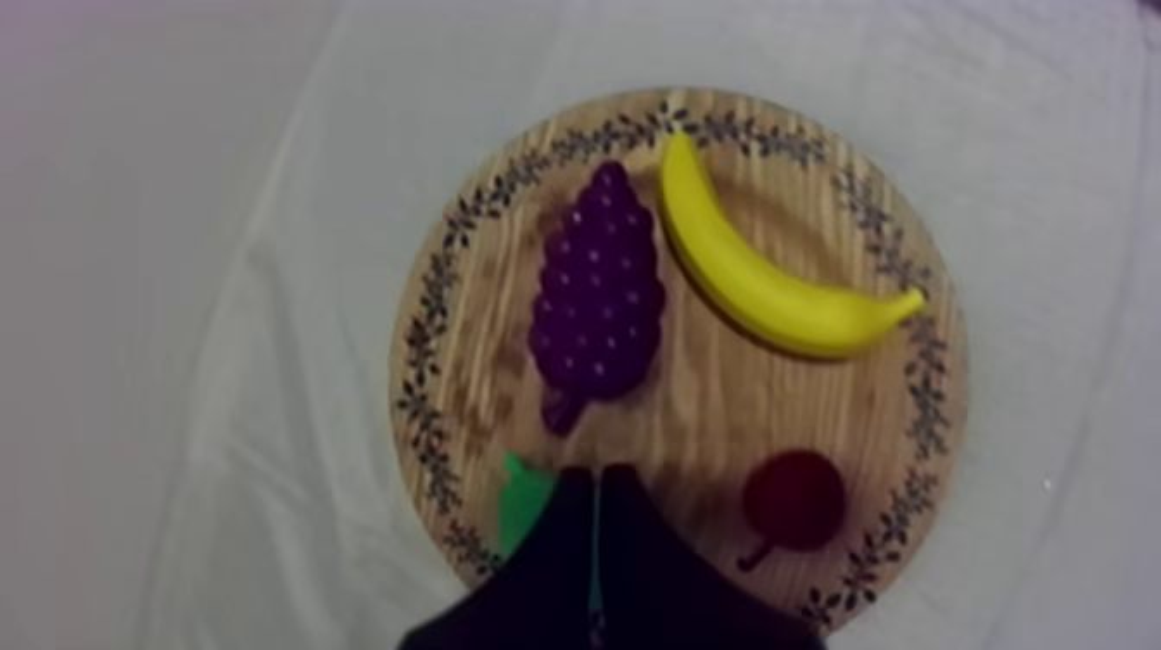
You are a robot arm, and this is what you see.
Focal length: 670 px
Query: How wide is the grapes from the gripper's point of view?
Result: Just about 6.5 cm.
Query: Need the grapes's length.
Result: Approximately 13.2 cm.
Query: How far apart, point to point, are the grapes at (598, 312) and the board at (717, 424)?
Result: Approximately 8.8 cm.
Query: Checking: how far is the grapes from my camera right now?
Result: I'd say 33.6 cm.
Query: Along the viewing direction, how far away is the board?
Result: Roughly 35.0 cm from the viewpoint.
